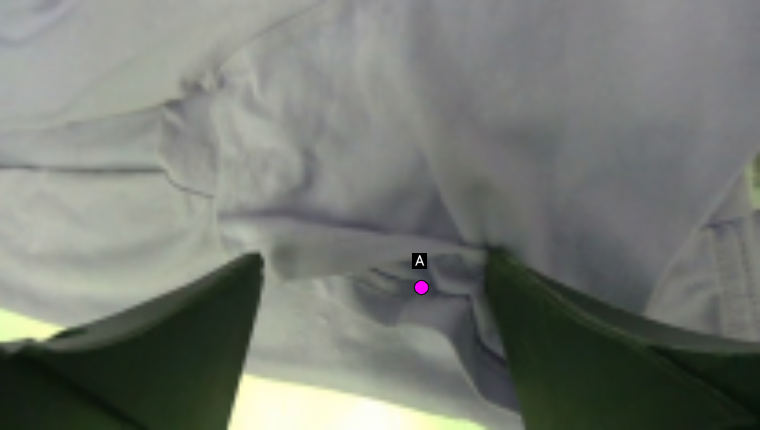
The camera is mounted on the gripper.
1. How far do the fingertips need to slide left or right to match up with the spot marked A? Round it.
0.02 m to the right.
